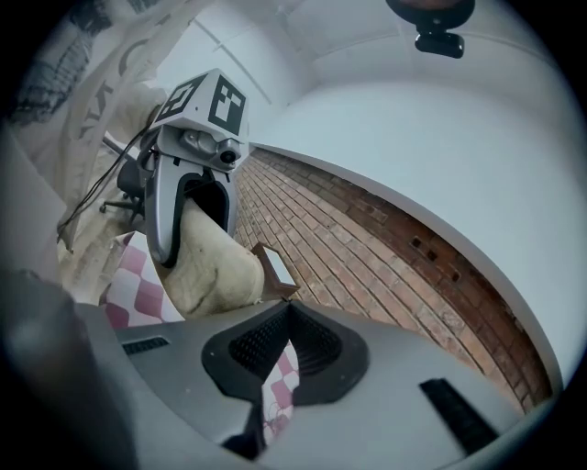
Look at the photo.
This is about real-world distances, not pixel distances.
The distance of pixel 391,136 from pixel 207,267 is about 85 cm.
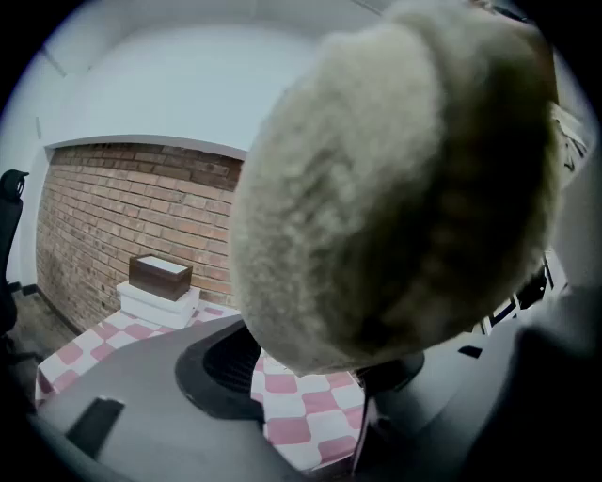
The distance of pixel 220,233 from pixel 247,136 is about 43 cm.
